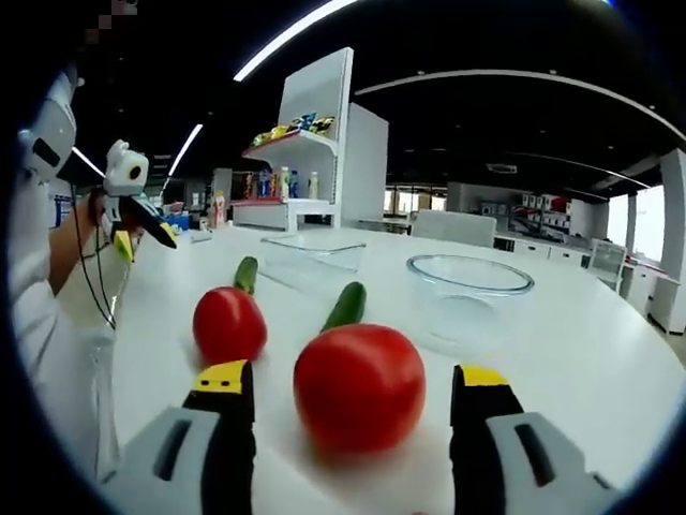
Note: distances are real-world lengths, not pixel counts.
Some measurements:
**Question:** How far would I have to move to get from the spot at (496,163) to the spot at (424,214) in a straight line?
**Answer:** Roughly 512.5 centimeters in a straight line.

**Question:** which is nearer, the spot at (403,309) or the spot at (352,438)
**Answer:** The spot at (352,438) is closer.

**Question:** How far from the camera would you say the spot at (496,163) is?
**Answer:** I'd estimate 458.9 centimeters.

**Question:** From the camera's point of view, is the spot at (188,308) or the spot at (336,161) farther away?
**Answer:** I think the spot at (336,161).

